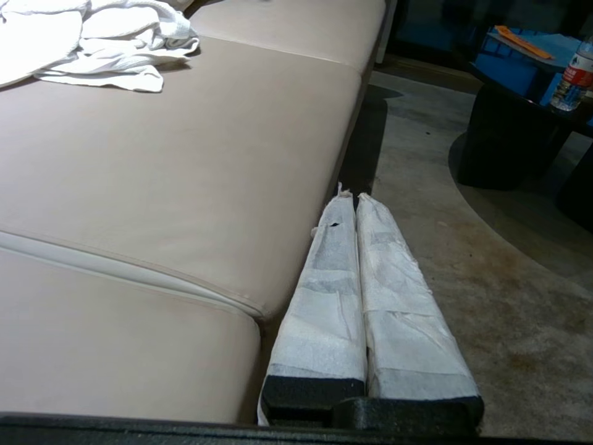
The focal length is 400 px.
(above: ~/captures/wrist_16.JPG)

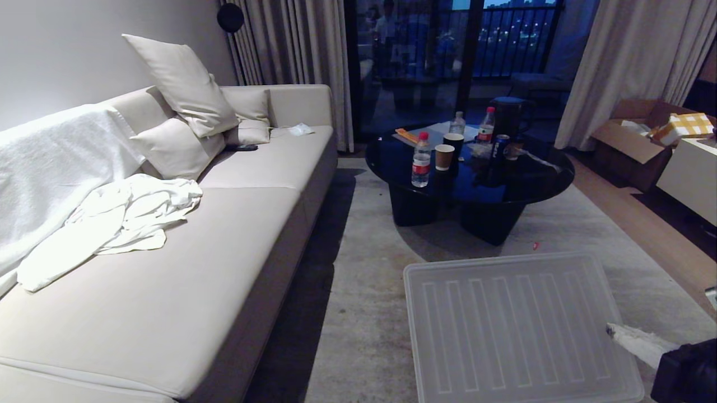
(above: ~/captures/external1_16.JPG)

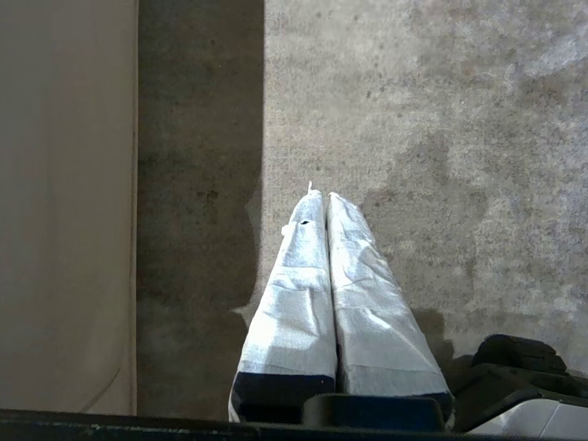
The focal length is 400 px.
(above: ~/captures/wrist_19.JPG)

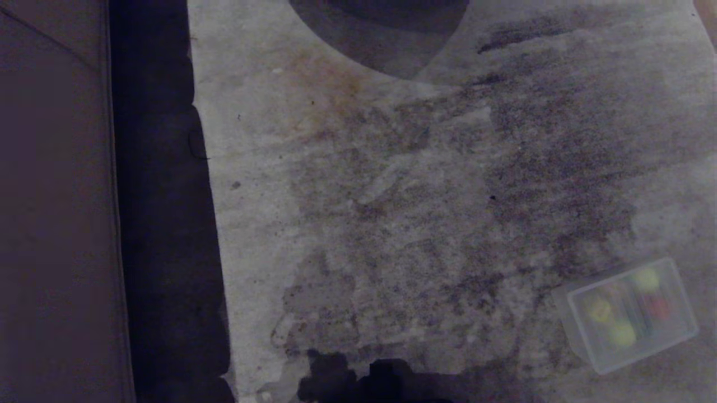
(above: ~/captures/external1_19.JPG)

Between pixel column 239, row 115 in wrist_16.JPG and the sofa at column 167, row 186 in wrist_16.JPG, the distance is 0.215 meters.
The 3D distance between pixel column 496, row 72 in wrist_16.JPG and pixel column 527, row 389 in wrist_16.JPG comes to 0.813 meters.
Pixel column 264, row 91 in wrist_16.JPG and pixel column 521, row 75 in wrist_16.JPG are 0.783 meters apart.
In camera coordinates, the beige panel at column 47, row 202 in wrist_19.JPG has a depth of 0.226 meters.
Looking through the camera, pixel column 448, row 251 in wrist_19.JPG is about 0.597 meters away.
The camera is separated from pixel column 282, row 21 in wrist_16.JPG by 1.153 meters.
